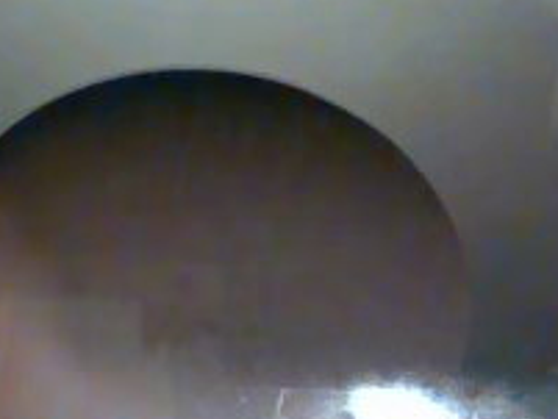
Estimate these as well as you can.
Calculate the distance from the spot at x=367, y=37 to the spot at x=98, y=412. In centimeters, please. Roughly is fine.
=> 4
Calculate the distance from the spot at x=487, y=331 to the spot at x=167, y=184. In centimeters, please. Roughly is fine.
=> 3
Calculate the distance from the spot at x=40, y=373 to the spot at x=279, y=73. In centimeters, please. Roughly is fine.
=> 4
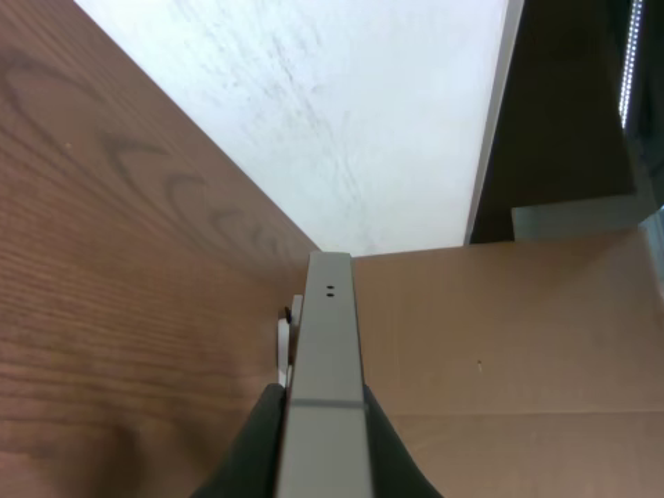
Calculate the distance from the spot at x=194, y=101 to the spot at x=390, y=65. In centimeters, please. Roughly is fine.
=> 22
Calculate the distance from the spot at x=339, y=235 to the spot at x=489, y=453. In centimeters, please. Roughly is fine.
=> 60
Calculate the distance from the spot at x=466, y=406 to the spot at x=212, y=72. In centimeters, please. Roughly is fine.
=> 93
